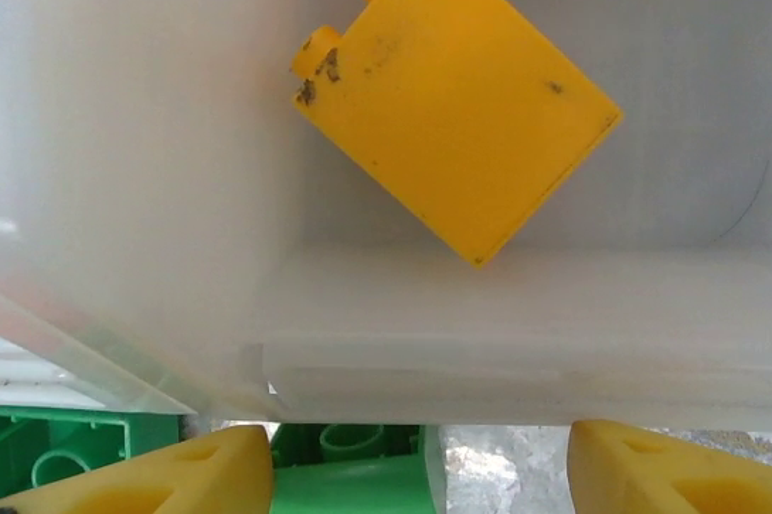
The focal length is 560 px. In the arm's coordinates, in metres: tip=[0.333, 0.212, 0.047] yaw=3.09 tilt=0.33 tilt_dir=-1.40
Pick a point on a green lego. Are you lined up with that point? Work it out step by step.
Green lego: pixel (31, 448)
Spot straight below the gripper: (423, 435)
Error right in the image ≈ -0.081 m
Error up in the image ≈ -0.008 m
Image right, in the arm's axes = (cos(yaw), sin(yaw)) = (cos(3.09), sin(3.09)) = (-0.999, 0.052)
Image up, in the arm's axes = (-sin(yaw), cos(yaw)) = (-0.052, -0.999)
Move = error right · image right + error up · image up = -0.081 · (-0.999, 0.052) + (-0.008) · (-0.052, -0.999) = (0.081, 0.004) m
New position = tip + move = (0.333, 0.212) + (0.081, 0.004) = (0.414, 0.216) m
Length of the move = √(0.081² + 0.004²) = 0.081 m
Lined up (within 0.02 m)? 0.081 ≥ 0.02, so no
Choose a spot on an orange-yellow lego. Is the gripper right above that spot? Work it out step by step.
Orange-yellow lego: pixel (444, 94)
Spot straight below the gripper: (423, 435)
Error right in the image ≈ 0.004 m
Error up in the image ≈ 0.057 m
Image right, in the arm's axes = (cos(yaw), sin(yaw)) = (cos(3.09), sin(3.09)) = (-0.999, 0.052)
Image up, in the arm's axes = (-sin(yaw), cos(yaw)) = (-0.052, -0.999)
Move = error right · image right + error up · image up = 0.004 · (-0.999, 0.052) + 0.057 · (-0.052, -0.999) = (-0.007, -0.057) m
New position = tip + move = (0.333, 0.212) + (-0.007, -0.057) = (0.326, 0.155) m
Length of the move = √((-0.007)² + (-0.057)²) = 0.057 m
Lined up (within 0.02 m)? 0.057 ≥ 0.02, so no
